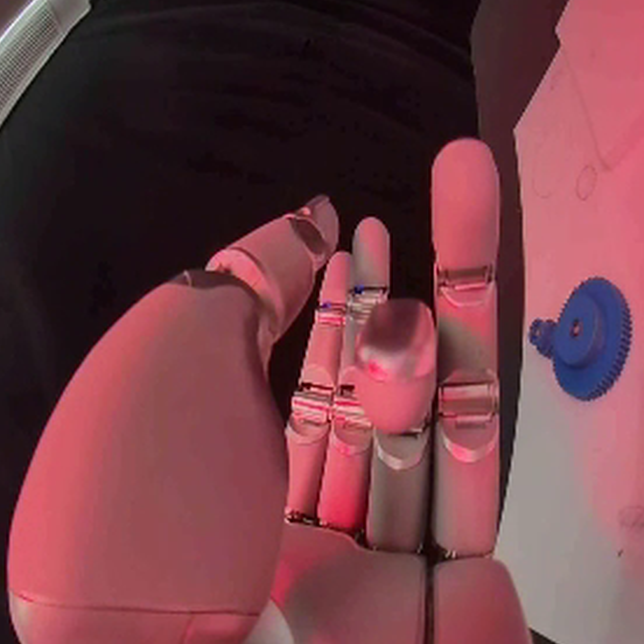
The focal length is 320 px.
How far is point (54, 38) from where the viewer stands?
85.0cm

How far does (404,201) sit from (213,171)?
1.356 ft

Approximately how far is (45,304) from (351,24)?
1.066 meters

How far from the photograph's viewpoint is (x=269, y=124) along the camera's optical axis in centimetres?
68.6

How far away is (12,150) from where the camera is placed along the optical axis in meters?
0.693

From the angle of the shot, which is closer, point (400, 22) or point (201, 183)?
point (201, 183)

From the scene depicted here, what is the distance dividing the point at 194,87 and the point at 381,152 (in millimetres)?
513

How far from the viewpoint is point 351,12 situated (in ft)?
2.802

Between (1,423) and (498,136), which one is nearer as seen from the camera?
(498,136)

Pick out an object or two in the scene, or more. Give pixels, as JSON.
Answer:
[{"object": "gear", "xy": [589, 339]}]

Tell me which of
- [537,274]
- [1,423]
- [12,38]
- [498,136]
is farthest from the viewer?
[12,38]

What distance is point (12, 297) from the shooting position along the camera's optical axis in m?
0.552

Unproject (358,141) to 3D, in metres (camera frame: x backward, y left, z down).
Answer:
(-0.682, -0.091, -0.325)

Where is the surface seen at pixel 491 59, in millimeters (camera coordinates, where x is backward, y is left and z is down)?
(-409, -281, -325)

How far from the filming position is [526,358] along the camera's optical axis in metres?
0.246

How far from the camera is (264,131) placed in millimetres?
678

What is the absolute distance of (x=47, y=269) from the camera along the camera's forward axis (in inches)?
22.64
